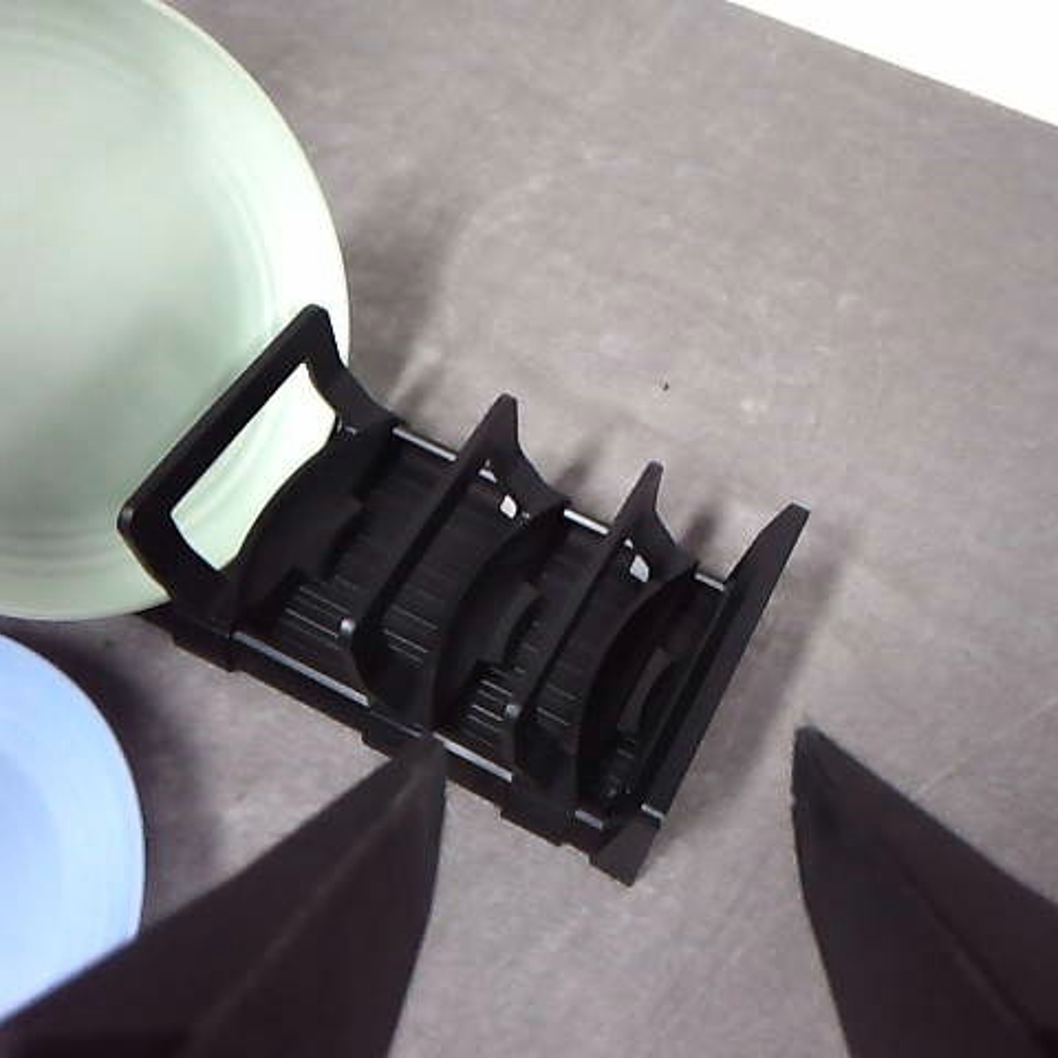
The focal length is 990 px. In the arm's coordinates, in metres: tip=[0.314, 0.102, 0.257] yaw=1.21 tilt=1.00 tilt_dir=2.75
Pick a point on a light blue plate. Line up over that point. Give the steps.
Light blue plate: pixel (18, 849)
Going straight down, the gripper lands at: (571, 1055)
Gap right in the picture ≈ -0.175 m
Gap up in the picture ≈ 0.050 m
Picture right, in the arm's axes = (cos(yaw), sin(yaw)) = (cos(1.21), sin(1.21)) = (0.353, 0.936)
Picture up, in the arm's axes = (-sin(yaw), cos(yaw)) = (-0.936, 0.353)
Move = gap right * picture right + gap up * picture up = -0.175 * (0.353, 0.936) + 0.050 * (-0.936, 0.353) = (-0.109, -0.146) m
Goal = tip + move = (0.314, 0.102) + (-0.109, -0.146) = (0.205, -0.044) m
Length of the move = sqrt((-0.109)^2 + (-0.146)^2) = 0.182 m
Lined up to begin with (within 0.02 m)? 0.182 >= 0.02, so no
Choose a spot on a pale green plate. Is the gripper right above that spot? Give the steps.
Pale green plate: pixel (117, 230)
Going straight down, the gripper lands at: (571, 1055)
Gap right in the picture ≈ -0.165 m
Gap up in the picture ≈ 0.227 m
Picture right, in the arm's axes = (cos(yaw), sin(yaw)) = (cos(1.21), sin(1.21)) = (0.353, 0.936)
Picture up, in the arm's axes = (-sin(yaw), cos(yaw)) = (-0.936, 0.353)
Move = gap right * picture right + gap up * picture up = -0.165 * (0.353, 0.936) + 0.227 * (-0.936, 0.353) = (-0.271, -0.074) m
Goal = tip + move = (0.314, 0.102) + (-0.271, -0.074) = (0.043, 0.028) m
Length of the move = sqrt((-0.271)^2 + (-0.074)^2) = 0.281 m
Lined up (within 0.02 m)? 0.281 >= 0.02, so no
